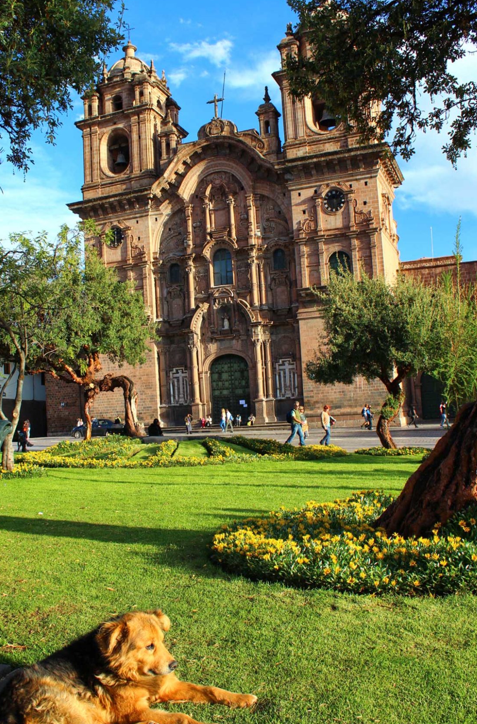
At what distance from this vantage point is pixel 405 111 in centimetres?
887

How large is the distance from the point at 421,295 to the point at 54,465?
1166 centimetres

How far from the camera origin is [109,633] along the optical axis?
9.23 ft

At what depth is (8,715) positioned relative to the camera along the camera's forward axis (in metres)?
2.49

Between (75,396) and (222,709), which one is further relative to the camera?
(75,396)

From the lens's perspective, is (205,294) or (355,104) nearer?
(355,104)

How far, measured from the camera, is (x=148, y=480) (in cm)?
1237

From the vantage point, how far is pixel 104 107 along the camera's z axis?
3919cm

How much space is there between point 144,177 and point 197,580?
34.8m

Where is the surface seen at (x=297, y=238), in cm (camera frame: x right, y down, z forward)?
(322, -671, 3308)

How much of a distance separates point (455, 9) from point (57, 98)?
5354 millimetres

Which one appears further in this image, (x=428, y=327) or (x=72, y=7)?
(x=428, y=327)

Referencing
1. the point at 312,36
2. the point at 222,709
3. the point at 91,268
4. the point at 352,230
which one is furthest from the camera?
the point at 352,230

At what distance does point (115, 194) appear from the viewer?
36754 millimetres

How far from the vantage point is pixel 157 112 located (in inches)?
1526

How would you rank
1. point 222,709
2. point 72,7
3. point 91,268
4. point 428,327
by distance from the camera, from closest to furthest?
point 222,709 → point 72,7 → point 428,327 → point 91,268

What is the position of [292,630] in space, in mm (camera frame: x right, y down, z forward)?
(349, 1750, 3952)

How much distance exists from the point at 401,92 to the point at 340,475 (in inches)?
278

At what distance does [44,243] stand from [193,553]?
40.7 feet

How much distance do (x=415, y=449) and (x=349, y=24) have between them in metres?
11.6

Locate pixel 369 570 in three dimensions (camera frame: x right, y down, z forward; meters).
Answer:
(1.02, 1.61, 4.70)

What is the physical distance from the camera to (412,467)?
529 inches

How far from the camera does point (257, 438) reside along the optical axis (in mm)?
21752
